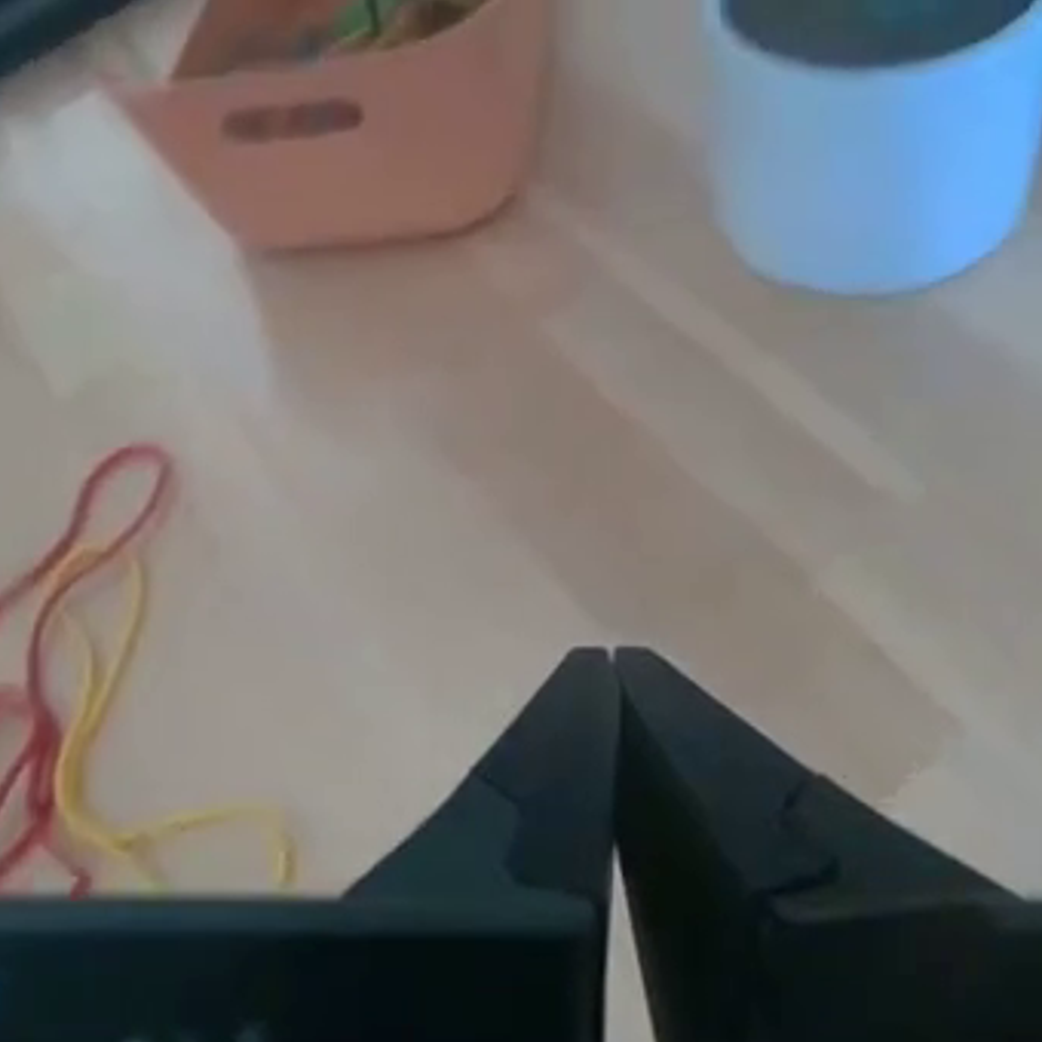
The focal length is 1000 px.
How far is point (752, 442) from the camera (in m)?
0.282
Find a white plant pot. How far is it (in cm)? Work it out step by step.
Position in the image: (868, 157)
Edge pixels: (709, 144), (1040, 144)
Size in the image = 1040 - 709 = 331 px
Actual size: about 9.1 cm
Distance from the camera = focal length * actual size / size in the image = 1000 * 9.1 / 331 = 27.5 cm
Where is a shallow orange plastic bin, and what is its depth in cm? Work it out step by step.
Position in the image: (344, 148)
Edge pixels: (133, 121), (537, 121)
Size in the image = 537 - 133 = 404 px
Actual size: about 13.2 cm
Distance from the camera = focal length * actual size / size in the image = 1000 * 13.2 / 404 = 32.7 cm
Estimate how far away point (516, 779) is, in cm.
7.3
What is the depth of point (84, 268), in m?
0.401
